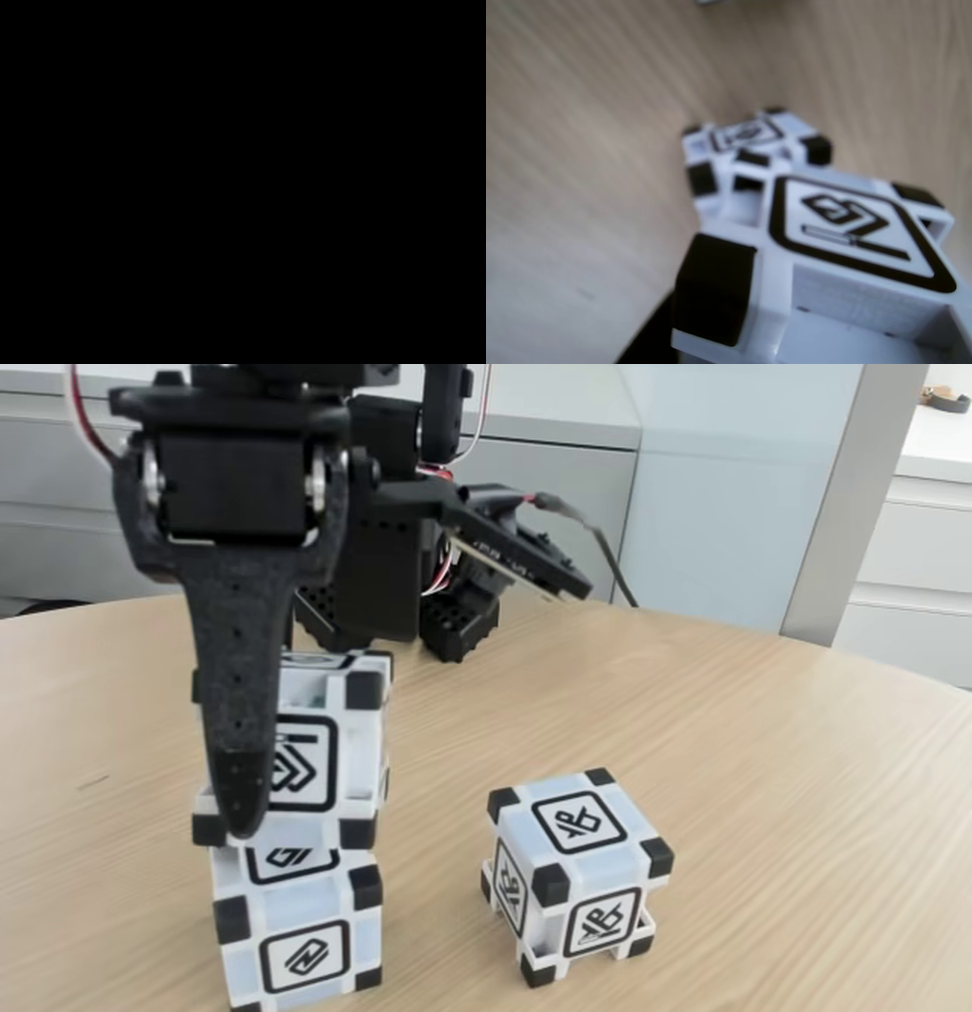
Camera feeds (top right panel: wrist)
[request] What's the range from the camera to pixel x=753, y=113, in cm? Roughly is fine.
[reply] 11 centimetres
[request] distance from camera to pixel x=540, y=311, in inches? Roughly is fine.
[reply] 7 inches
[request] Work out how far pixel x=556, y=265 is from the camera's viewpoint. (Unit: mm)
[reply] 152 millimetres
